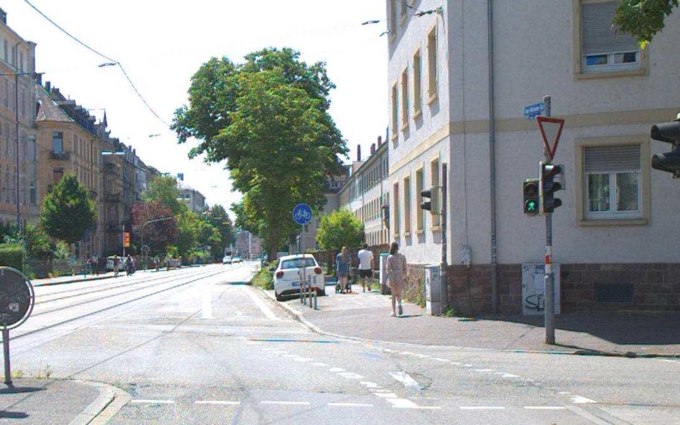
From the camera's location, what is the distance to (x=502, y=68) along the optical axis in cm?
2327

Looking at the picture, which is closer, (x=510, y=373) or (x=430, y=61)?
(x=510, y=373)

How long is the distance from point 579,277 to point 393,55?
1315 centimetres

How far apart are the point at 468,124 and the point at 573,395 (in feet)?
39.8

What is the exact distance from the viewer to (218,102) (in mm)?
60776

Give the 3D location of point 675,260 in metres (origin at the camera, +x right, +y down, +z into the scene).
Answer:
(6.96, 0.95, 22.02)

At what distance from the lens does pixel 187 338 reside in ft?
63.4

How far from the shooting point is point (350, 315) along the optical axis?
2596 cm

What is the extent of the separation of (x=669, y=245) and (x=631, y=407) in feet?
38.7

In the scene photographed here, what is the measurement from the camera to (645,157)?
22.3 metres

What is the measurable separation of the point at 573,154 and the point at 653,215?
80.8 inches

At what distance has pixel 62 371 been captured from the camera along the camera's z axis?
1320 cm

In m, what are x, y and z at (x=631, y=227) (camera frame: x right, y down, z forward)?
(6.15, 0.31, 22.38)

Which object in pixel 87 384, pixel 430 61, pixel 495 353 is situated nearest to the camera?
pixel 87 384

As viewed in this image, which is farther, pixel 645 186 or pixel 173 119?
pixel 173 119

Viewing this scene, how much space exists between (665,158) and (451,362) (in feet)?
20.1

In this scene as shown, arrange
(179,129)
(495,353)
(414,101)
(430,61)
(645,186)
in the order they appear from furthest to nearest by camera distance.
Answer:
(179,129), (414,101), (430,61), (645,186), (495,353)

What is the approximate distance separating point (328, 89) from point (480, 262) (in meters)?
41.9

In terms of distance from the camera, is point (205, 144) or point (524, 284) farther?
point (205, 144)

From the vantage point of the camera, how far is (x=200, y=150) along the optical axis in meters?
64.3

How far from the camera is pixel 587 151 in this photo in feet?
74.9

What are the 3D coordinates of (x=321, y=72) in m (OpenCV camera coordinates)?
(-1.14, -8.10, 63.66)

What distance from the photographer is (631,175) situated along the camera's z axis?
75.0 feet
